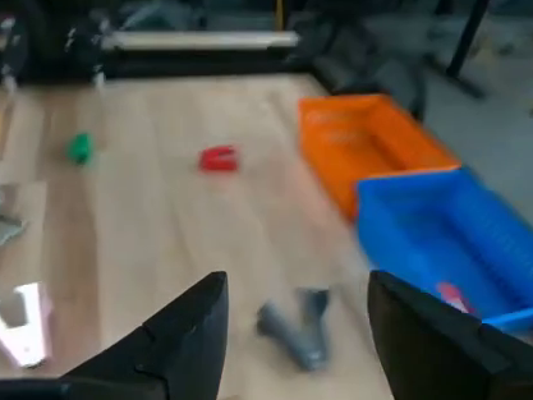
Relative to the pink staple remover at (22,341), is the camera's pointing error a rightward one? Format: JSON
Answer: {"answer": "yes"}
Which direction, left or right, do you sweep the pink staple remover to get it closer to the gripper, as the camera sees it? Format: JSON
Answer: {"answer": "right"}
Where, left or right, would the blue basket at (442,235) be in a left-right mirrored copy of the picture? Format: JSON
Answer: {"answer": "left"}
